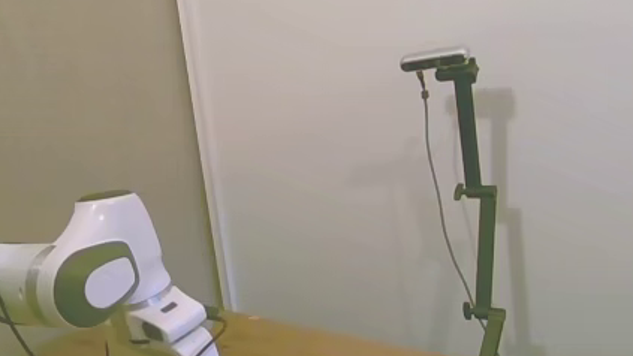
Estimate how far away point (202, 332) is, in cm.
70.2
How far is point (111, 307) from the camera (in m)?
0.632
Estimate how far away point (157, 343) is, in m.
0.702
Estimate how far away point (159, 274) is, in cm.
71.5
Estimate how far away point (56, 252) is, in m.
0.629
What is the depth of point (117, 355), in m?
0.817
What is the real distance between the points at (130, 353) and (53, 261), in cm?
22.0
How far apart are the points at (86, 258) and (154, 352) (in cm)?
18.4
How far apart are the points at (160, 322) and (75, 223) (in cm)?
14.9
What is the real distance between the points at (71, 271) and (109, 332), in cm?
22.1
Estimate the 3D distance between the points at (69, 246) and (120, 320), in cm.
12.9
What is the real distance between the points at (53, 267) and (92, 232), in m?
0.059
